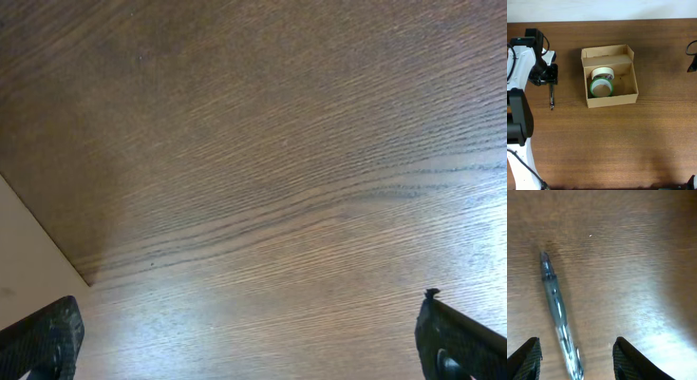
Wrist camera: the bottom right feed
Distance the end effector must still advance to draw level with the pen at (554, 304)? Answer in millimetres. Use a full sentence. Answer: In the gripper's forward direction, the gap from the tips to the pen at (554, 304) measures 38 millimetres.
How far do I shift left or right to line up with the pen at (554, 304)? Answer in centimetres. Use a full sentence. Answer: The left-right offset of the pen at (554, 304) with respect to the end effector is 1.9 centimetres to the left.
